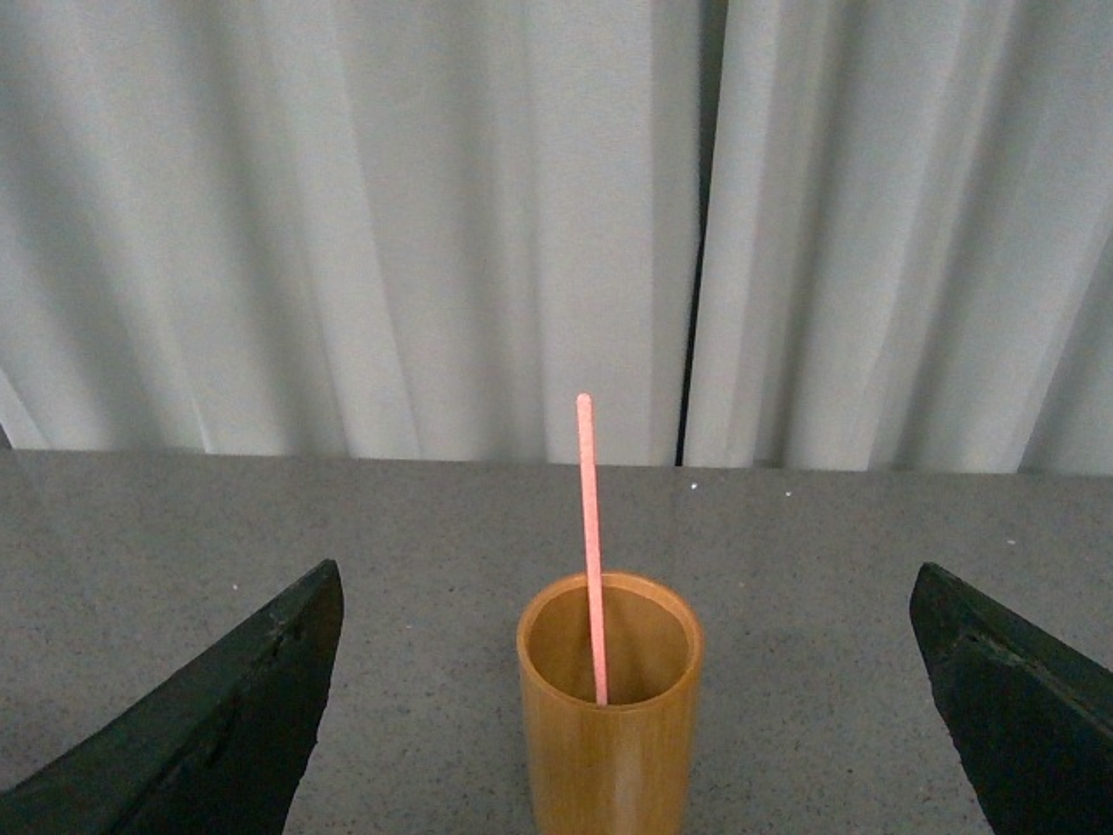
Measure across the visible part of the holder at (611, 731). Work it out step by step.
Real size ≈ 7.2 cm
Edge pixels: (524, 703), (696, 703)
Apparent size = 696 - 524 = 172 px
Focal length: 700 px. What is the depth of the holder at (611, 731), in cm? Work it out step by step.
Distance = focal length · real size / apparent size = 700 · 7.2 / 172 = 29.3 cm
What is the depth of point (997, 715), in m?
0.08
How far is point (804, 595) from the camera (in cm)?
50.1
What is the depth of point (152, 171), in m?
0.54
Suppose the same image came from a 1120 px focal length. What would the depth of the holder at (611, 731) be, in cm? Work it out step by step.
Distance = focal length · real size / apparent size = 1120 · 7.2 / 172 = 46.9 cm
